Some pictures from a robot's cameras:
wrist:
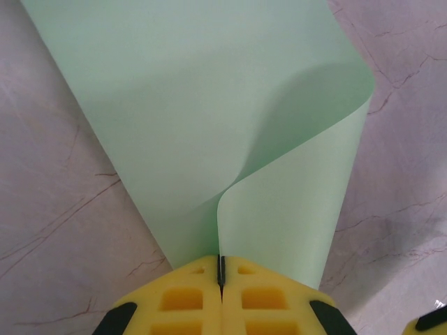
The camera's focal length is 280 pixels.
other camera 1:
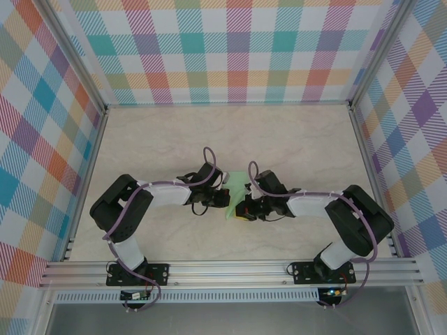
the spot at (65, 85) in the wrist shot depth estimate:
6.9 centimetres.
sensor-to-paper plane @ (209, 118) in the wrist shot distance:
8.9 centimetres.
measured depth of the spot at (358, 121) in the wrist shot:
12.5 centimetres.
